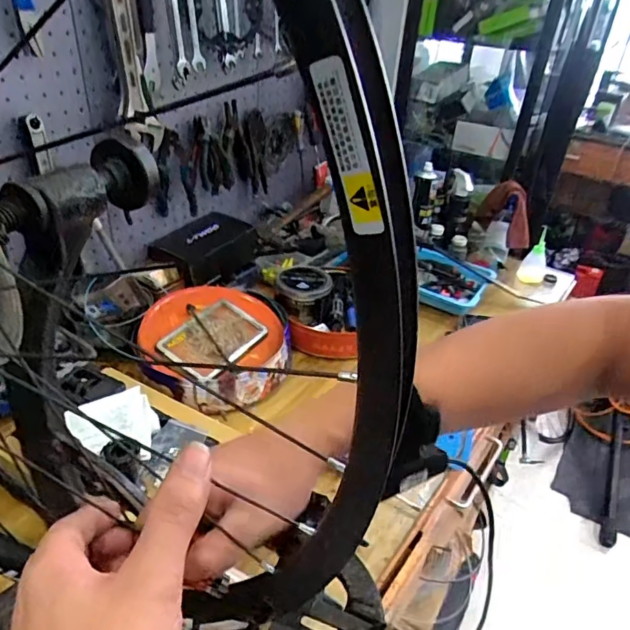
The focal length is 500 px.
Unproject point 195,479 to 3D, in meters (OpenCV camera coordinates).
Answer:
(-0.054, 0.074, 0.227)

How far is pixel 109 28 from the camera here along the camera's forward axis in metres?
0.85

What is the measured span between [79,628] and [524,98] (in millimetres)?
1849

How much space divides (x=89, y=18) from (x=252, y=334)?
2.006 ft

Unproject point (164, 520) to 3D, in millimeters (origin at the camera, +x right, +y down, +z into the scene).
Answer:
(-63, 86, 210)

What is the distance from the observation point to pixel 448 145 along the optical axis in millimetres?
1556

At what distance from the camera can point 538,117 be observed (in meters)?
1.72

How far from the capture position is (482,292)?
128.3 cm

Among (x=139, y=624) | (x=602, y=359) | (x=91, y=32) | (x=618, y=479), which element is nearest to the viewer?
(x=139, y=624)

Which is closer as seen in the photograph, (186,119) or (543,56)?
(186,119)

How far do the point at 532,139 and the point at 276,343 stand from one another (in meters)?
1.36

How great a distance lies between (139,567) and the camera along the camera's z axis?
0.20 m

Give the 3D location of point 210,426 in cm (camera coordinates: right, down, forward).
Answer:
(-16.7, 17.6, 79.8)

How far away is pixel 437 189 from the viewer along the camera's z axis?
1.43m

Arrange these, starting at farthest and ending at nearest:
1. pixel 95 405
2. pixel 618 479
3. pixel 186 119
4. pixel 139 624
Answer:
pixel 618 479, pixel 186 119, pixel 95 405, pixel 139 624

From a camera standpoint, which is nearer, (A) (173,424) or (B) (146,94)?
(A) (173,424)

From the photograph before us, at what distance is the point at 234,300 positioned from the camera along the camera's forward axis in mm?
1030

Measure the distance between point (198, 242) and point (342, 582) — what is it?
970 mm

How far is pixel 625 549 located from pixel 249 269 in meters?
1.54

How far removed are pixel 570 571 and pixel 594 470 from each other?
413 millimetres

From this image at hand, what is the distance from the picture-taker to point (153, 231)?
1124mm

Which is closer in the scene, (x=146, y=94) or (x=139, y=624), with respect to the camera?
(x=139, y=624)

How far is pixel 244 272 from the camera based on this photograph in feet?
3.99
